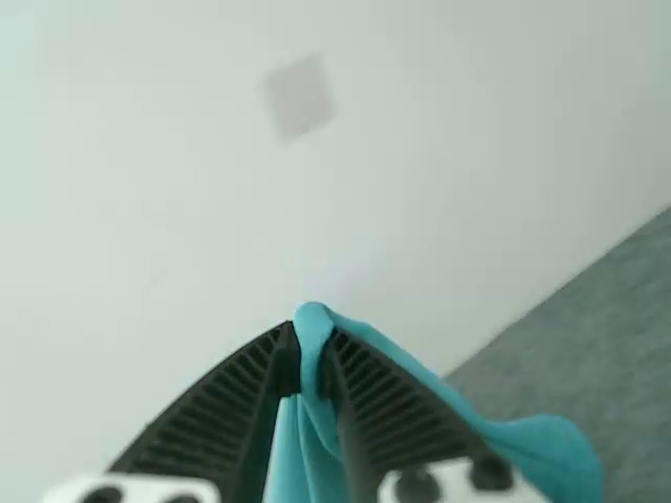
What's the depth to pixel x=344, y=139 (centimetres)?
45.6 cm
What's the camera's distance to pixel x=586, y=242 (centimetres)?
61.0 cm
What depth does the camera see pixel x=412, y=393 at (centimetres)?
10.0 cm
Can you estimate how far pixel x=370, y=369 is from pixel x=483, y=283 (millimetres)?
491 mm
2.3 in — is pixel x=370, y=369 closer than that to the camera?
No
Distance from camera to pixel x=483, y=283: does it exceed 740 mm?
No
